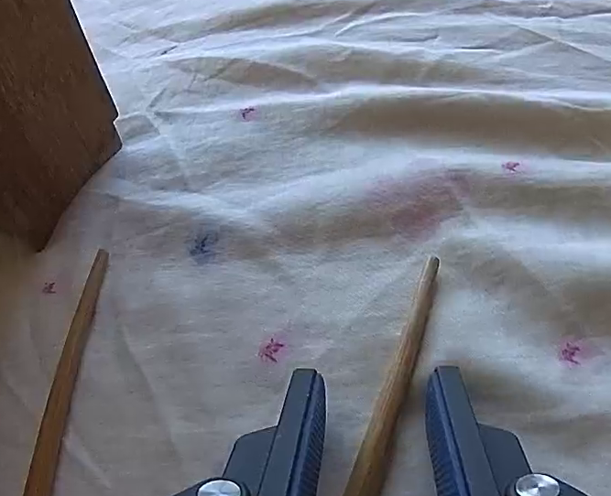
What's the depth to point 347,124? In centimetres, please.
19.0 cm
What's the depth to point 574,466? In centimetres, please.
10.6 cm
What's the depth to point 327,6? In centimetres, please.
24.5 cm
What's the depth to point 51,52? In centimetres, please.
17.5 cm
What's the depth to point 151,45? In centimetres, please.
26.5 cm
